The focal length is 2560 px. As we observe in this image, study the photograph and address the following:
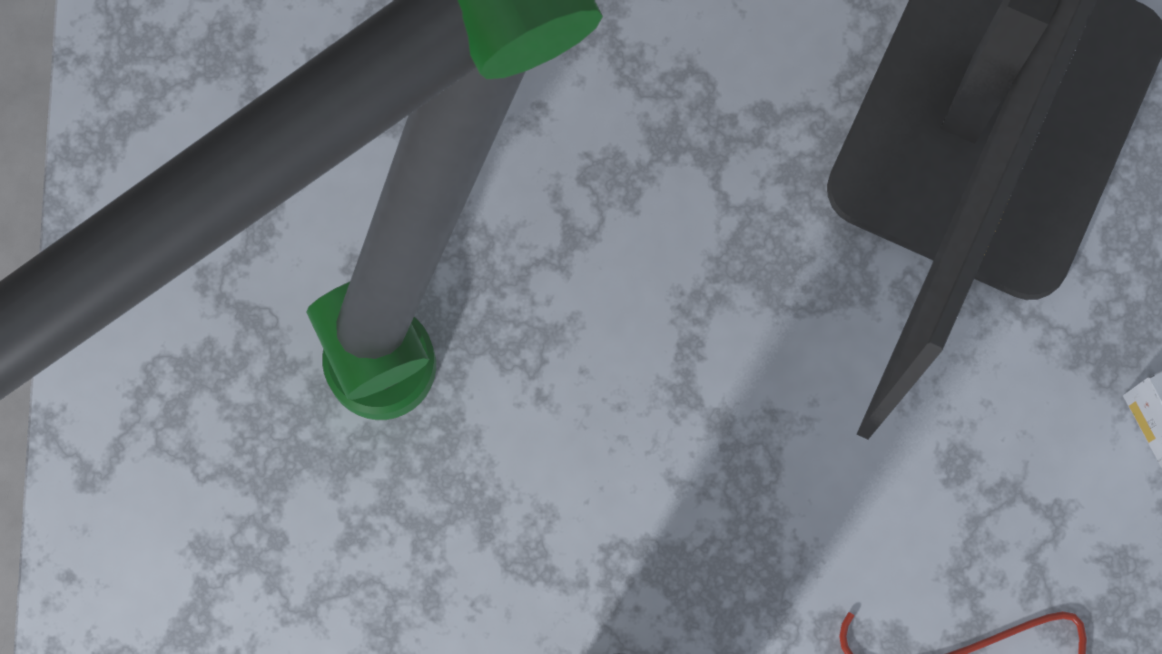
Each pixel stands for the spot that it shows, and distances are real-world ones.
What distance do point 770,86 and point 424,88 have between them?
708 millimetres

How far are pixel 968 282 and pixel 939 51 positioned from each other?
50.5 cm

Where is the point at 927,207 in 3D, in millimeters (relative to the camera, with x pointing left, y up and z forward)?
(-230, 79, 1696)

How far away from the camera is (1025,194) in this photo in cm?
169.7

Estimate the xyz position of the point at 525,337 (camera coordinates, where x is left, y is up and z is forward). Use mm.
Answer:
(37, -7, 1690)

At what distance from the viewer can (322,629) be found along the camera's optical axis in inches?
65.18

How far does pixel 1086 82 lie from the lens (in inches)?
67.37

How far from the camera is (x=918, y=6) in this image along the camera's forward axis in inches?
67.73

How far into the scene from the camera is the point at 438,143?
117.6cm

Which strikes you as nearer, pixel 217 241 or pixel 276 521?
pixel 217 241

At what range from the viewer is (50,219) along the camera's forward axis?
1704mm

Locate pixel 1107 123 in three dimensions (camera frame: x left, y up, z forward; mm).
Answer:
(-351, 135, 1706)

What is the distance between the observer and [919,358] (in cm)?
127.3

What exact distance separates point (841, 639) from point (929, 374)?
18.4cm

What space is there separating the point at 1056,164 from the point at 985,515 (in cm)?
23.9

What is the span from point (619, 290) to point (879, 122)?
0.678ft

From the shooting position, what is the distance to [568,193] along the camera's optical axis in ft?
5.601

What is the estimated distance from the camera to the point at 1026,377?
5.530 feet

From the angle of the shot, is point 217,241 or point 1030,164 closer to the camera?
point 217,241

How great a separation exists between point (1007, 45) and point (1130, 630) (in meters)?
0.408
